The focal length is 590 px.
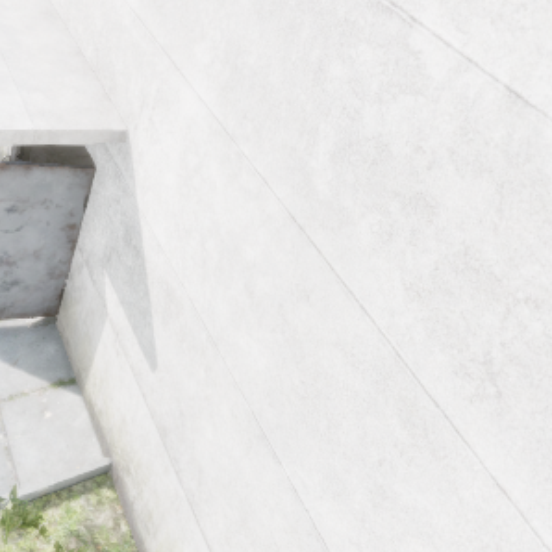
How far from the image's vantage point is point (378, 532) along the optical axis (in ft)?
11.0

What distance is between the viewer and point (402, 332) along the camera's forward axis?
9.74ft

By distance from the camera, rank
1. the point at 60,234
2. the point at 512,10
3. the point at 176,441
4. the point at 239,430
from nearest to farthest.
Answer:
the point at 512,10 → the point at 239,430 → the point at 176,441 → the point at 60,234

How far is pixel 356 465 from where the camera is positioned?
3.42 meters

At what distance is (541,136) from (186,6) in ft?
9.60

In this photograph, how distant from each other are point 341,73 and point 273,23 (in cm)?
69

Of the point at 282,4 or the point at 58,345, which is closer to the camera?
the point at 282,4

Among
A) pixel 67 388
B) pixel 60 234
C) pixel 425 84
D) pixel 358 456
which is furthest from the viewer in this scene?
pixel 67 388

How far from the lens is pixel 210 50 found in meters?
3.92

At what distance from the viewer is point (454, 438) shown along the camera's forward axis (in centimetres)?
284

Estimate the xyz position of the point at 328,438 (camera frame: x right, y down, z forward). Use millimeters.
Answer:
(305, 862, 3568)

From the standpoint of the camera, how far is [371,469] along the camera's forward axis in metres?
3.33

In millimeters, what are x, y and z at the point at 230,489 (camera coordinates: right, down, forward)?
(-298, 1416, 4536)

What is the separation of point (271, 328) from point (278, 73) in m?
1.58

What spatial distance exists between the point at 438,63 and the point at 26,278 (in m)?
5.41

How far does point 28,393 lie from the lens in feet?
21.7

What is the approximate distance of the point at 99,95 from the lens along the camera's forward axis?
5330mm

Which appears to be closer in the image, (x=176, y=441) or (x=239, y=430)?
(x=239, y=430)

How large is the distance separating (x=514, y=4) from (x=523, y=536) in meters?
2.16

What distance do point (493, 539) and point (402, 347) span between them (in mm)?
852

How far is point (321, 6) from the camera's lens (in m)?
3.00

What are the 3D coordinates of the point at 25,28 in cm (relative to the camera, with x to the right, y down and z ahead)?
(-252, -249, 570)

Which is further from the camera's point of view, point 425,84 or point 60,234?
point 60,234
